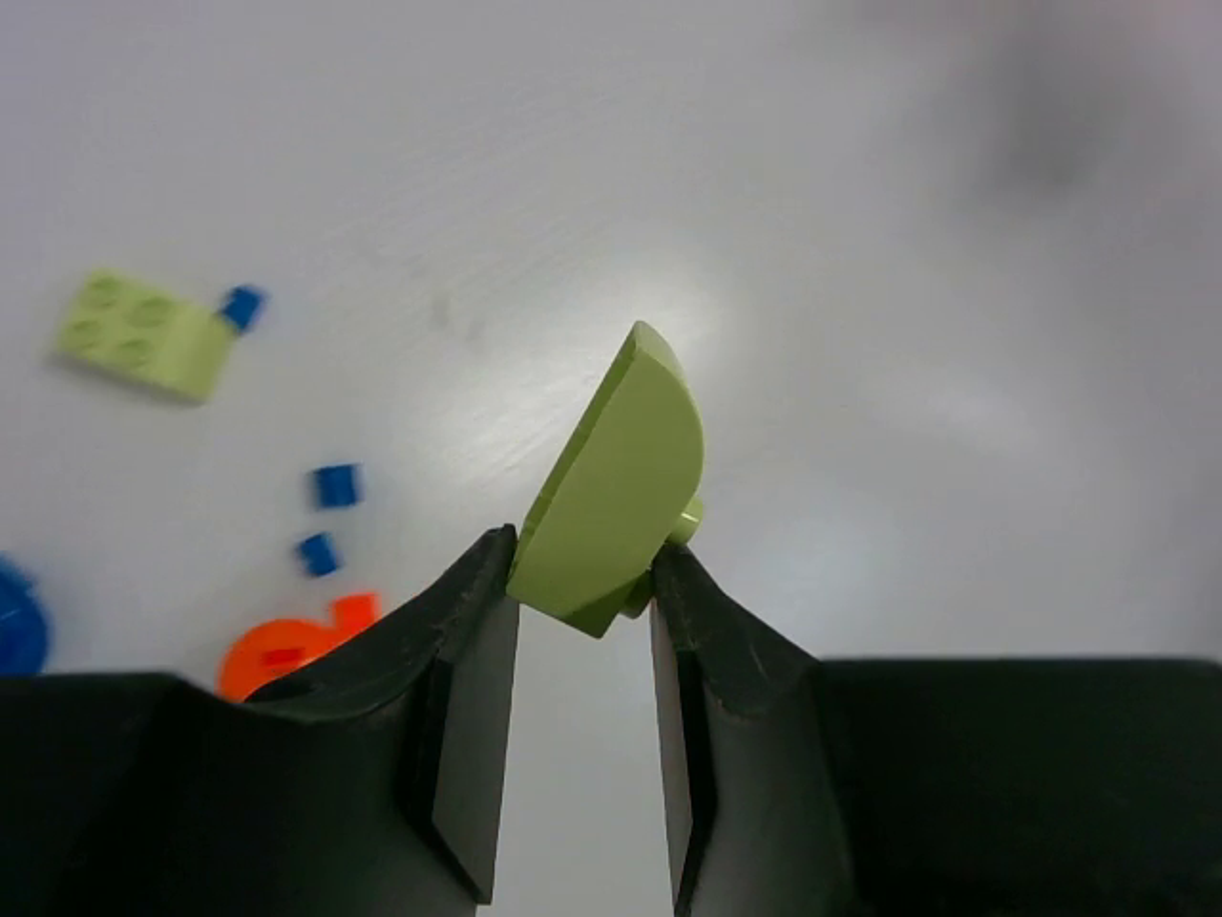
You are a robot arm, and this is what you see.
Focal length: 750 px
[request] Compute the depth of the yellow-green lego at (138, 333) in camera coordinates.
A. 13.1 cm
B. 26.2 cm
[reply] B
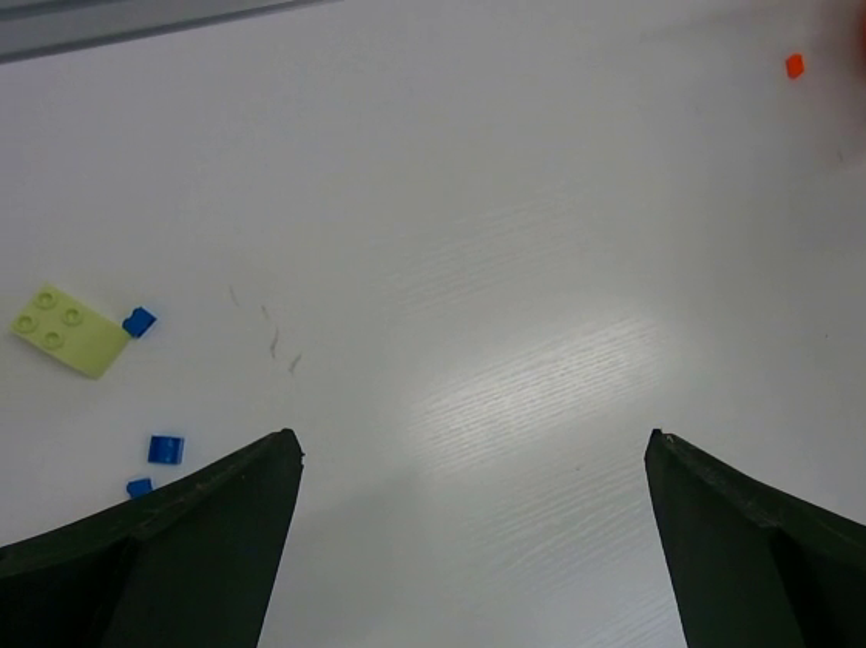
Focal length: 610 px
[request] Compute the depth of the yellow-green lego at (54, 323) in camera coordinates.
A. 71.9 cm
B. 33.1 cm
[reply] B
